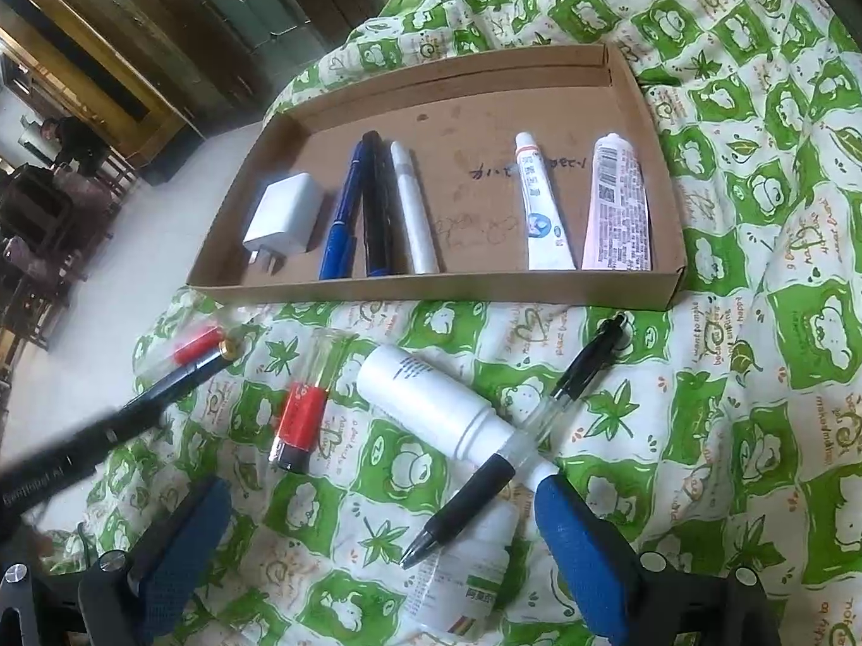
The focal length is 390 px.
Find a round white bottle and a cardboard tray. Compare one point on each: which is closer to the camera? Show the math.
Round white bottle: pixel (426, 402), depth ≈ 15.9 cm
Cardboard tray: pixel (438, 295), depth ≈ 18.9 cm
Comparison: 15.9 < 18.9
Closer to the camera: round white bottle
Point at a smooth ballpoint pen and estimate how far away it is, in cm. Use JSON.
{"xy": [509, 451], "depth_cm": 13.4}
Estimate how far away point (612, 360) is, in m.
0.147
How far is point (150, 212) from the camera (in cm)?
200.8
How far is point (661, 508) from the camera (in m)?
0.114
